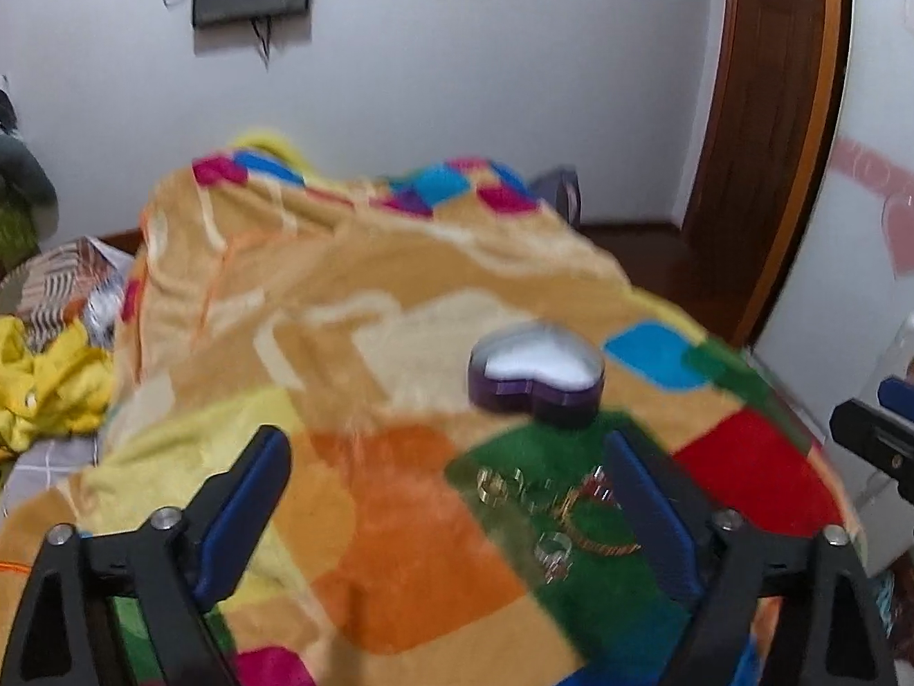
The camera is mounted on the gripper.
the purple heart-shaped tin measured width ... 10.2 cm
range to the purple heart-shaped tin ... 31.9 cm
